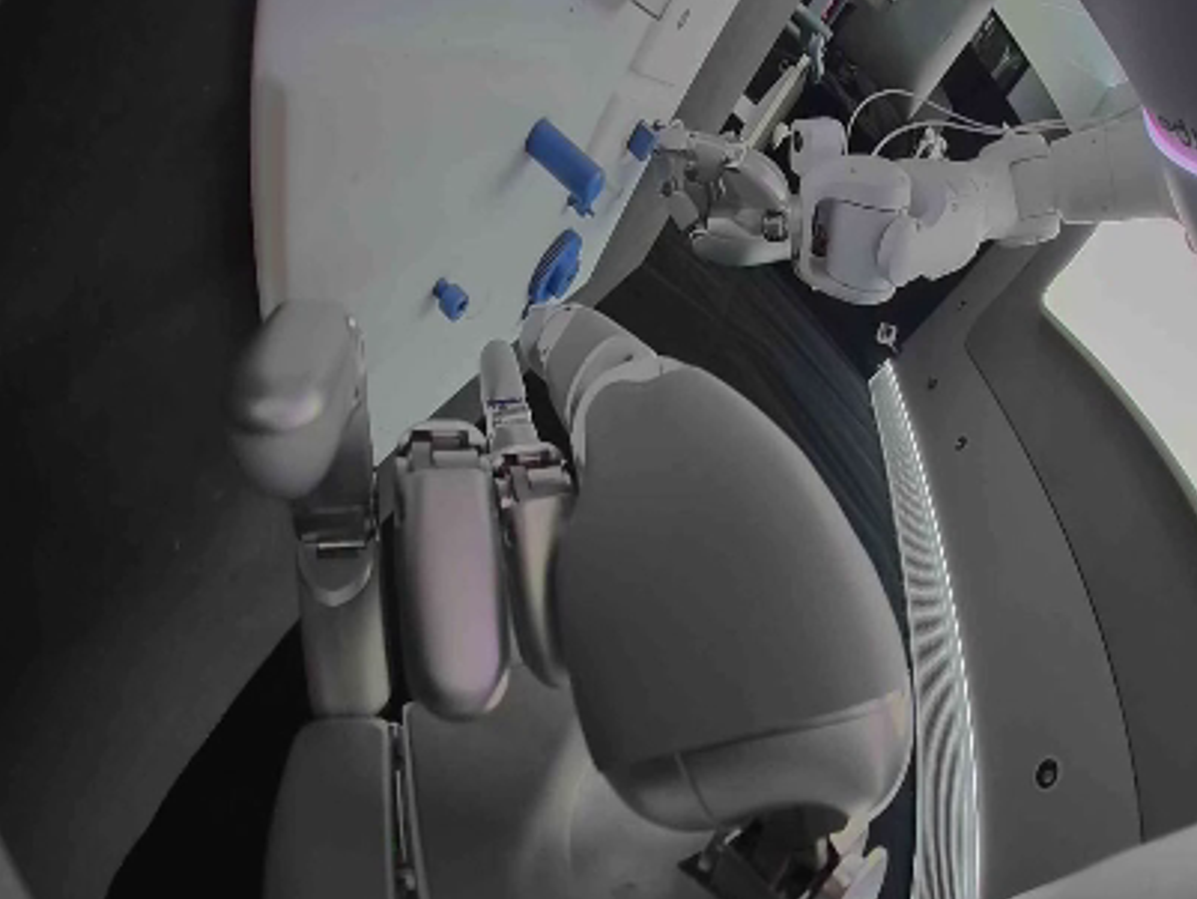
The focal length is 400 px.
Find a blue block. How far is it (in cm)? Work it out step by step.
Pixel: (550, 147)
Endpoints: (531, 132), (595, 195)
Apparent size = √((595 − 531)² + (195 − 132)²) = 90 px
Physical size ≈ 3.9 cm
Distance from the camera = focal length × physical size / apparent size = 400 × 3.9 / 90 = 17.3 cm
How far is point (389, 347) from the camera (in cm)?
16.9
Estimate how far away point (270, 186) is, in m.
0.077
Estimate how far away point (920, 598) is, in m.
1.353
